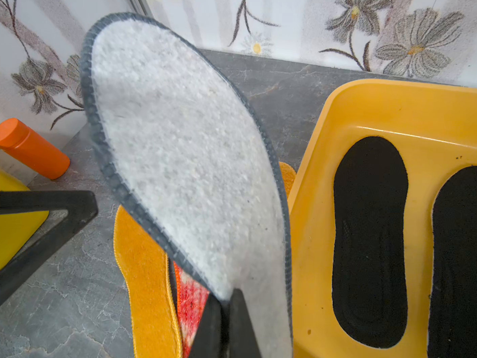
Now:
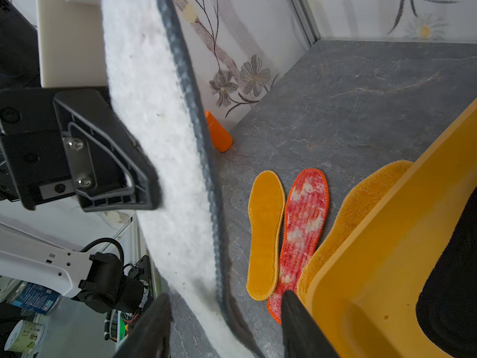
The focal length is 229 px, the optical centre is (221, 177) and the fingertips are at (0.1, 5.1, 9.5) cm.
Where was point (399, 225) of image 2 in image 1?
[298, 228]
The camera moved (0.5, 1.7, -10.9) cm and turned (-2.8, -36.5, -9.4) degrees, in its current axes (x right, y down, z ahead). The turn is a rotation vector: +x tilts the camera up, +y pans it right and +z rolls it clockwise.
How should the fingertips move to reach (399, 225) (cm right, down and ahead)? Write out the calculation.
Match in image 1: (298, 228)
Lens distortion: small
Without the rotation = (298, 228) rotated by (2.8, 36.5, 9.4) degrees = (525, 280)
Shift in x = 525 - 399 = 126 px
Pixels from centre = 525 - 221 = 304 px
Depth = (focal length * move right - pixels from centre * move ahead) / shift = (229 * 0.5 - 304 * (-10.9)) / 126 = (114.5 - (-3313.6)) / 126 = 3428.1 / 126 = 27.2 cm
Right of the camera: about 21.2 cm
Down from the camera: about 5.3 cm
From the fingertips = (right, down, depth) - fingertips = (21.2, 5.3, 27.2) - (0.1, 5.1, 9.5) = (21.1, 0.2, 17.7) cm
Between the fingers? no
